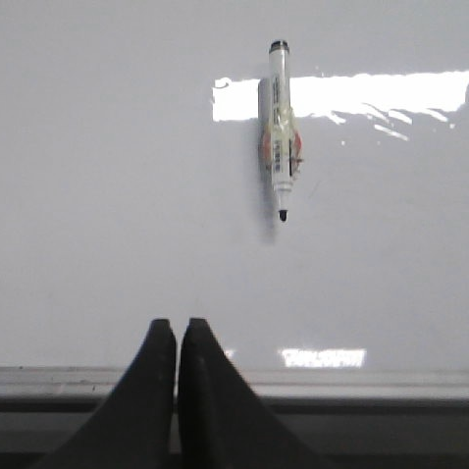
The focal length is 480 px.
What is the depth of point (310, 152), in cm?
36.9
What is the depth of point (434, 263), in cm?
34.3
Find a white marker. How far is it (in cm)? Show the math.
Pixel: (282, 127)
Edges: (267, 132), (295, 129)
Apparent span = sqrt((295 - 267)^2 + (132 - 129)^2) = 28 px
Physical span: about 2.0 cm
Depth = focal length * physical span / apparent span = 480 * 2.0 / 28 = 34.3 cm
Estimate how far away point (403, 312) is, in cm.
33.2
